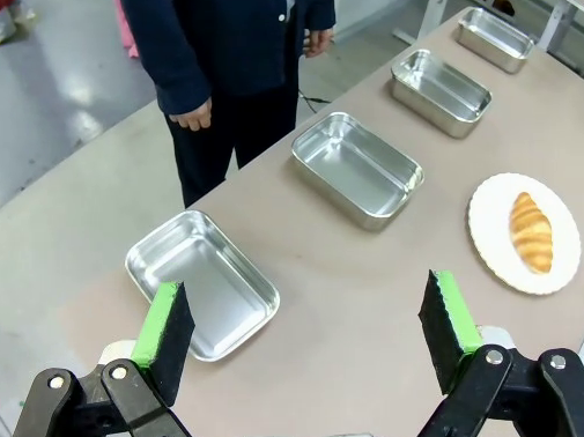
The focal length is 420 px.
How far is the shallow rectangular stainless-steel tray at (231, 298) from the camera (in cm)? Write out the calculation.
Actual size ≈ 19.2 cm
Edge pixels: (158, 227), (247, 338)
Size in pixels = √((247 − 158)² + (338 − 227)²) = 142 px
Distance from the camera = focal length × actual size / size in pixels = 420 × 19.2 / 142 = 56.8 cm
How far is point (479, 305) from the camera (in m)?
0.550
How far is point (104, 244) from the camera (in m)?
1.566
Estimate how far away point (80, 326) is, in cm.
52.2
